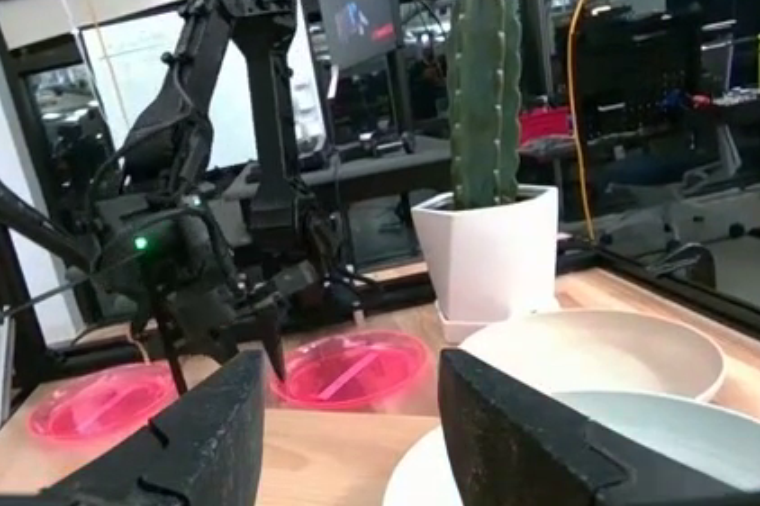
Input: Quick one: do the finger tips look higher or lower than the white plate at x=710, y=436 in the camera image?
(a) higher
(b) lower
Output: (a) higher
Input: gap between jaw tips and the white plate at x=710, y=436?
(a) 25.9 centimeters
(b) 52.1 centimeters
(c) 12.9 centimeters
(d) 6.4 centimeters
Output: (a) 25.9 centimeters
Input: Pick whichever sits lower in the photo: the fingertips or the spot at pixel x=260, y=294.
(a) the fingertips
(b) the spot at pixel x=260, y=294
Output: (a) the fingertips
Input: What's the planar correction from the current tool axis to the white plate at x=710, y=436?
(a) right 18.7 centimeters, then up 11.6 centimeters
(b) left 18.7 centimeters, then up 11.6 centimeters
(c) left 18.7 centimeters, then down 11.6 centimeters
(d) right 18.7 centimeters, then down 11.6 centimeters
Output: (d) right 18.7 centimeters, then down 11.6 centimeters
